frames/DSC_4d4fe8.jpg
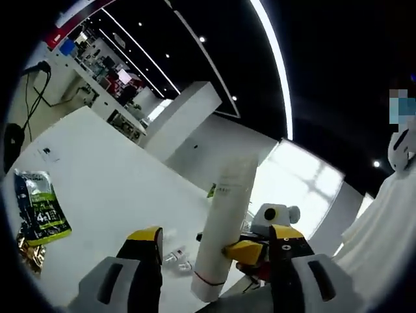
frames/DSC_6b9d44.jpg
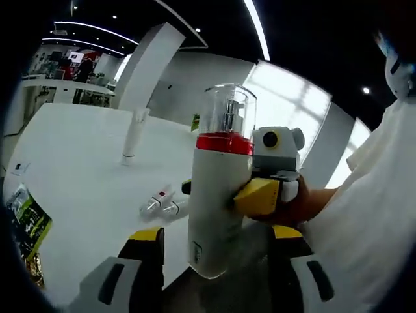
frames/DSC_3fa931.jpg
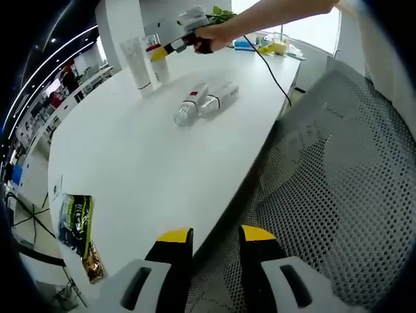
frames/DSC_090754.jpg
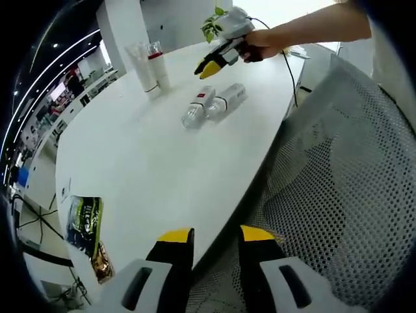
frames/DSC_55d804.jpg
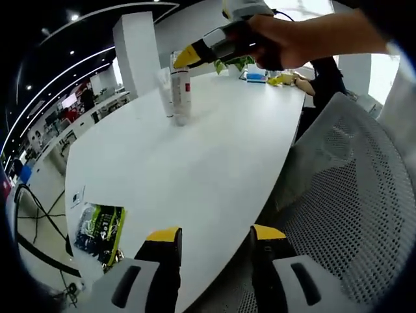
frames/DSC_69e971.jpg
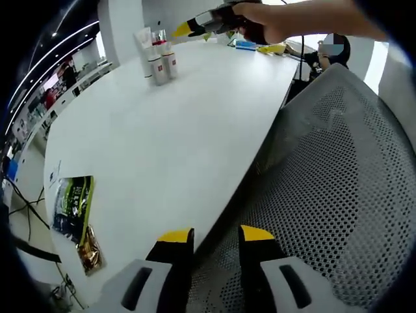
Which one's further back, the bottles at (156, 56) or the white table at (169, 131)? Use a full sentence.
Of the bottles at (156, 56) and the white table at (169, 131), the more remote from the camera is the bottles.
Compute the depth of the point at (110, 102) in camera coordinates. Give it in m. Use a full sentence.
In camera coordinates, the point at (110, 102) has a depth of 0.30m.
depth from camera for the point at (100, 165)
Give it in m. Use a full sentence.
The depth at the point at (100, 165) is 0.17m.
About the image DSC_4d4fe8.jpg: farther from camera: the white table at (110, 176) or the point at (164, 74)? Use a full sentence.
Between the point at (164, 74) and the white table at (110, 176), the one that lies farther from the camera is the point at (164, 74).
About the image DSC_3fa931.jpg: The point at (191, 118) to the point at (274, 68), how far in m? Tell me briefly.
Straight-line distance, the point at (191, 118) to the point at (274, 68): 0.46m.
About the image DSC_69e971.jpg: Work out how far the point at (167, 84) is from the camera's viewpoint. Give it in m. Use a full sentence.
Measured from the camera, the point at (167, 84) is 0.31m away.
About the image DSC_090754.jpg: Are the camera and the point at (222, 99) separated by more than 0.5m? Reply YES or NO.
NO.
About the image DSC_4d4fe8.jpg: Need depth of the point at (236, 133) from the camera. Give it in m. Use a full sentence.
Relative to the camera, the point at (236, 133) sits at a depth of 3.45m.
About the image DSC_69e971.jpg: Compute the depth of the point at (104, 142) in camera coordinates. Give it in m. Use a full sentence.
The depth of the point at (104, 142) is 0.20m.
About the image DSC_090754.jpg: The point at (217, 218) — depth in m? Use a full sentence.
The z-distance from the camera to the point at (217, 218) is 0.15m.
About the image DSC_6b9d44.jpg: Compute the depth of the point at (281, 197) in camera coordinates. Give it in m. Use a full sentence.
Along the camera's viewing axis, the point at (281, 197) is 0.12m out.
